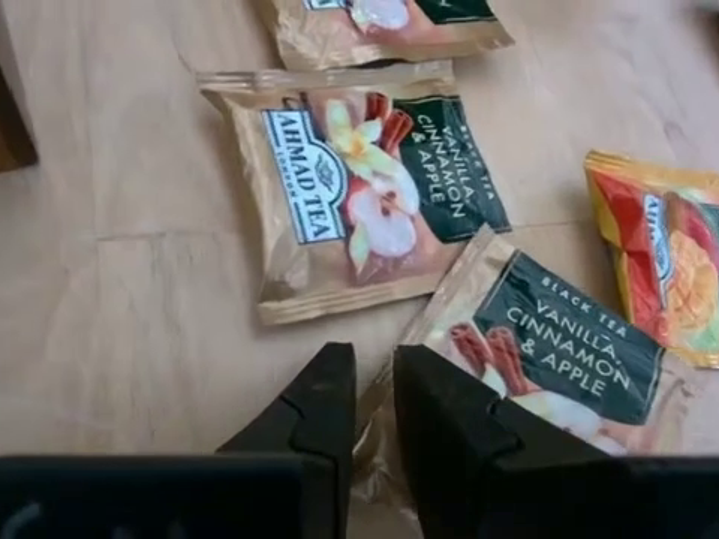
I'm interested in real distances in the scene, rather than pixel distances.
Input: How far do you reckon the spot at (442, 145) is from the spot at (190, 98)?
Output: Roughly 6.7 cm.
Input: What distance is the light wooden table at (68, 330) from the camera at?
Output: I'd say 9.1 cm.
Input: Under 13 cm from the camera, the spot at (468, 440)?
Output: yep
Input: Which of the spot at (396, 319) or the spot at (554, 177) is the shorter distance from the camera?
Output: The spot at (396, 319), by the look of it.
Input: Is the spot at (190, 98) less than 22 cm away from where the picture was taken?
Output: yep
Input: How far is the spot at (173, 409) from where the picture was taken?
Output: Around 9.3 cm.
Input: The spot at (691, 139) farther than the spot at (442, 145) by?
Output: 4.8 cm behind.
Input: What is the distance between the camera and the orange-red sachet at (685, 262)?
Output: Roughly 14.7 cm.
